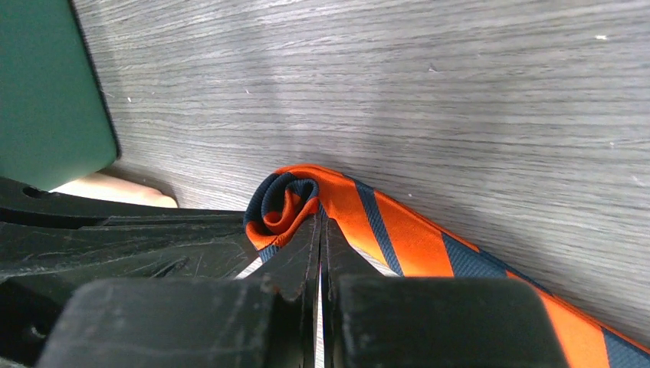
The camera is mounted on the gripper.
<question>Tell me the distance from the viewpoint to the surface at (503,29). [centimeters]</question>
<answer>9.9 cm</answer>
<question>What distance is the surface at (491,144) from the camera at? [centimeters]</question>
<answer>11.4 cm</answer>
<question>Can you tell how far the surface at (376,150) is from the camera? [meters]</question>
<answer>0.141 m</answer>
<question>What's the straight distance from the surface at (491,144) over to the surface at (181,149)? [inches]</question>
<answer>7.7 in</answer>
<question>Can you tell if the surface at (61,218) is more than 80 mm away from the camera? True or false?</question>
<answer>True</answer>
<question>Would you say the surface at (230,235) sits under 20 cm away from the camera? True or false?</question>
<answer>True</answer>
